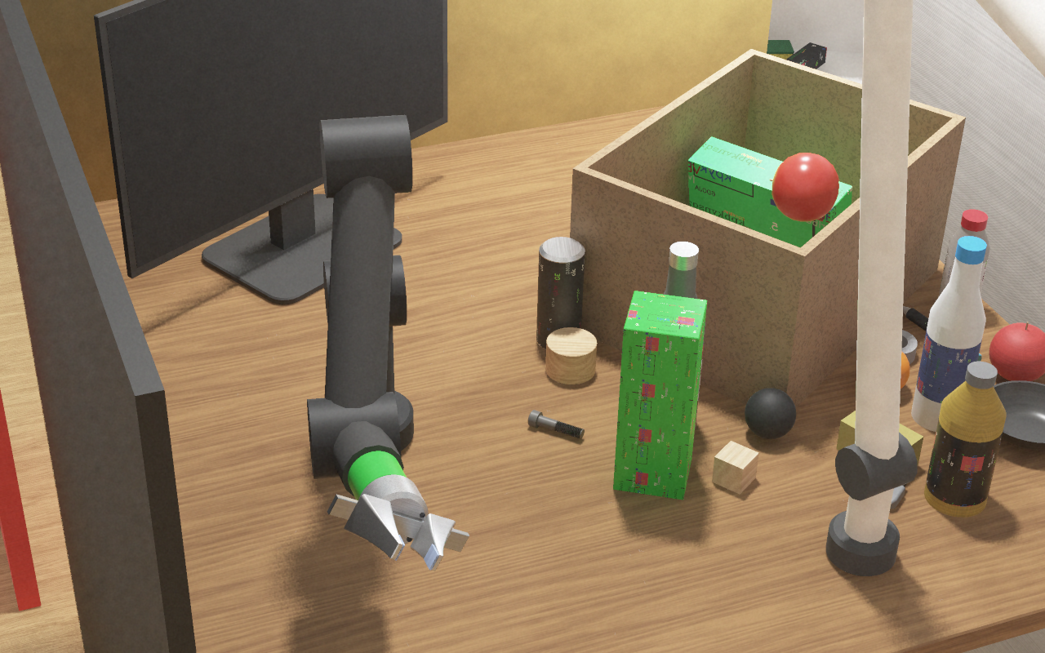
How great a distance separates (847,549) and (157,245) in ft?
2.837

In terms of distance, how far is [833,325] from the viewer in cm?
197.4

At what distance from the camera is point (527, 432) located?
1.926 metres

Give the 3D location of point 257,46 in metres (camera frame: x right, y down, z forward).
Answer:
(-0.309, -0.327, 2.015)

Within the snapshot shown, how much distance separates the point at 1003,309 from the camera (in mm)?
2483

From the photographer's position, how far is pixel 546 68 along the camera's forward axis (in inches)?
97.00

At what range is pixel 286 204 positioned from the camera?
2176mm

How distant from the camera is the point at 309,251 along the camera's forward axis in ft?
7.235

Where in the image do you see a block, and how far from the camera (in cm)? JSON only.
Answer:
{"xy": [735, 467], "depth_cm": 183.1}

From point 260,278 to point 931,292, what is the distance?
2.757 feet

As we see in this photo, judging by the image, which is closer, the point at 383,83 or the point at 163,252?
the point at 163,252

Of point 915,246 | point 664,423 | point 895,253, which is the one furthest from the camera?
point 915,246

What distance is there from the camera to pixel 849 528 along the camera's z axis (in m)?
1.737

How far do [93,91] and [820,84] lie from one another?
0.929 meters

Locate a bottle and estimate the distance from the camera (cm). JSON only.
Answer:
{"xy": [951, 334], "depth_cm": 186.7}

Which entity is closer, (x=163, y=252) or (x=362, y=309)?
(x=362, y=309)

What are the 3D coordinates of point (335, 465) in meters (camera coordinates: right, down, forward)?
(-0.168, 0.126, 1.560)

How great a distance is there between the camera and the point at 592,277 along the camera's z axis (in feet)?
6.664

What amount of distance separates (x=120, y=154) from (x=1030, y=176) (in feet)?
4.011
